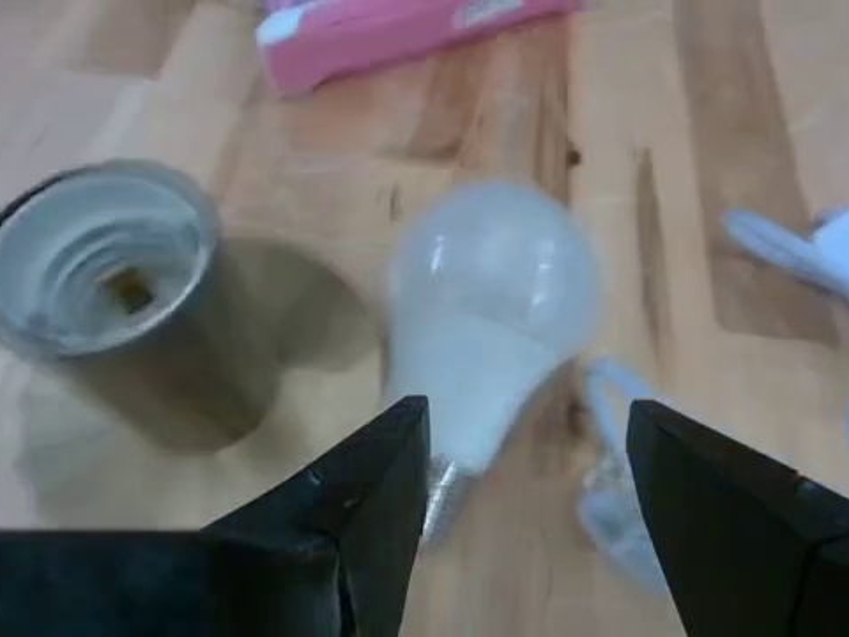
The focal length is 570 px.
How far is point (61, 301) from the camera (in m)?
0.105
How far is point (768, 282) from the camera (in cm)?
20.5
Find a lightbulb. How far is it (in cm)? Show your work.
Position in the image: (496, 280)
Endpoints: (391, 297), (525, 398)
Span in pixels = sqrt((525 - 391)^2 + (398 - 297)^2) = 168 px
Real span: about 4.4 cm
Depth = focal length * real span / span in pixels = 570 * 4.4 / 168 = 14.9 cm
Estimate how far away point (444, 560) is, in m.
0.153
